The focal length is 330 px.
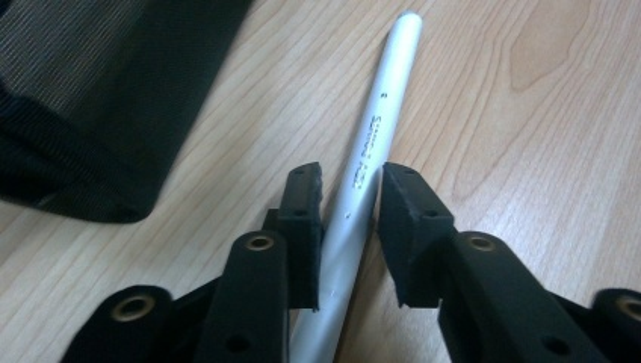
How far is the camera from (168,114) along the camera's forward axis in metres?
0.11

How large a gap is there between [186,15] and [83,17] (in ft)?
0.13

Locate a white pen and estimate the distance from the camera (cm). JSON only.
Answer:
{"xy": [378, 129], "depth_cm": 11.8}

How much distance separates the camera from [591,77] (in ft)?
0.45

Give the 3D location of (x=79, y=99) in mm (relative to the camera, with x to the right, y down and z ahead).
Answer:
(-55, -19, 74)

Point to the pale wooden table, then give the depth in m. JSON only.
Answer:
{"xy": [529, 114], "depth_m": 0.131}

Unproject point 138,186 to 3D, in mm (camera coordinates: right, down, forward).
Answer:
(-57, 2, 101)

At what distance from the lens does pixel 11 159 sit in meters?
0.07

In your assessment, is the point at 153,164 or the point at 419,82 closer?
the point at 153,164

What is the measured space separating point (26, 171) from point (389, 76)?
11.4 centimetres

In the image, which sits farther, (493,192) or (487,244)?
(493,192)

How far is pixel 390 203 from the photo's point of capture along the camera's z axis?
0.287ft

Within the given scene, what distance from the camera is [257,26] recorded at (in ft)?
0.49

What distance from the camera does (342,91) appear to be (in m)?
0.13

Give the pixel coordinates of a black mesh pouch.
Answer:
[83,106]

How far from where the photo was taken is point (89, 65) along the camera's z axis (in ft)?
0.24

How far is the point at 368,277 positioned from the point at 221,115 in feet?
0.27

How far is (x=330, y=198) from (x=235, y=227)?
3.4 centimetres

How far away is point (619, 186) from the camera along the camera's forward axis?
0.12 metres

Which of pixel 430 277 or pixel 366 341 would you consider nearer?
pixel 430 277
